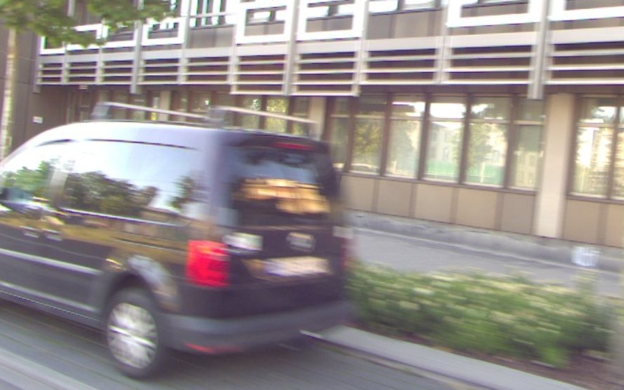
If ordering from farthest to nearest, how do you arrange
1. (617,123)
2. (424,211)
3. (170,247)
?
(424,211) → (617,123) → (170,247)

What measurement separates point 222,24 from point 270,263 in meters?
19.2

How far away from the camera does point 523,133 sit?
595 inches

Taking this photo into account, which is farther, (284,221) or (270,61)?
(270,61)

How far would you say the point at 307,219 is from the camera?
17.6 ft

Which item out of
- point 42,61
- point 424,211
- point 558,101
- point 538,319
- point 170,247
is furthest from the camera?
point 42,61

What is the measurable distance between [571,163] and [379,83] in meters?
4.99

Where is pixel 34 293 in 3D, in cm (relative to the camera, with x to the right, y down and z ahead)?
(-217, 76, 607)

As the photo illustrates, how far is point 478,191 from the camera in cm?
1548

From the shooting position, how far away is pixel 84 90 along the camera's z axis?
29004 millimetres

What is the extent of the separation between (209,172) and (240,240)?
51 cm

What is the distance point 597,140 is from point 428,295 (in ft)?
35.3

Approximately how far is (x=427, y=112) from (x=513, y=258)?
4270mm

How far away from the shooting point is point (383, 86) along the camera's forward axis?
53.3 ft

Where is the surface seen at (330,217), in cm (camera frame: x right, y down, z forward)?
(15, 17, 558)

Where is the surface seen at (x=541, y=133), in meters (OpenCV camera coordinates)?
(5.06, -1.33, 14.76)

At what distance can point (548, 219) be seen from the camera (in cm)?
1410

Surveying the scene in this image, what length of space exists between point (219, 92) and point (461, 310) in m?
17.7

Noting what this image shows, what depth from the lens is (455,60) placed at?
14.8m

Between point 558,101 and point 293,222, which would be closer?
point 293,222

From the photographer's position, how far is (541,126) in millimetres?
14610

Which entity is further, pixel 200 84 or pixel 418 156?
pixel 200 84

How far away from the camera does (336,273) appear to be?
18.3ft
